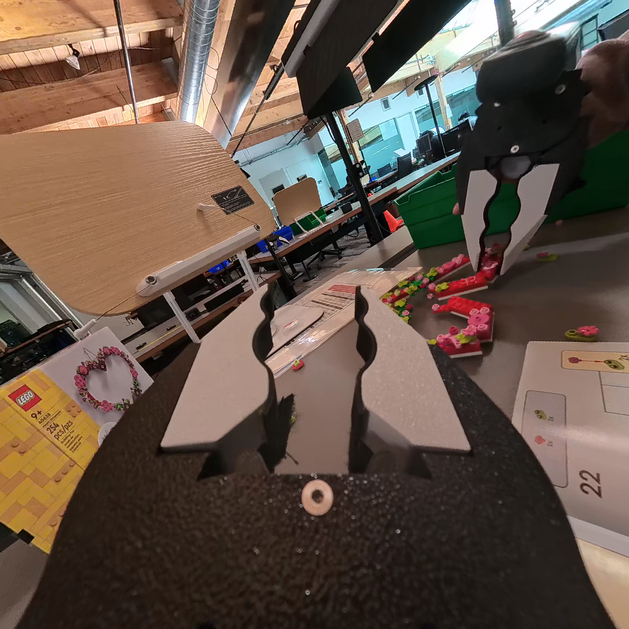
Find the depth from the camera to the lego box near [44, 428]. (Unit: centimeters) It's 24.8 cm away.
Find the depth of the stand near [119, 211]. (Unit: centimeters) It's 34.4 cm away.
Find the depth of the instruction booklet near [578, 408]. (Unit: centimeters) It's 14.6 cm away.
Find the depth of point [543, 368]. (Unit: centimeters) It's 17.9 cm away.
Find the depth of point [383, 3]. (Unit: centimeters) It's 34.1 cm away.
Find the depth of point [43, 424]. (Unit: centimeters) It's 24.8 cm away.
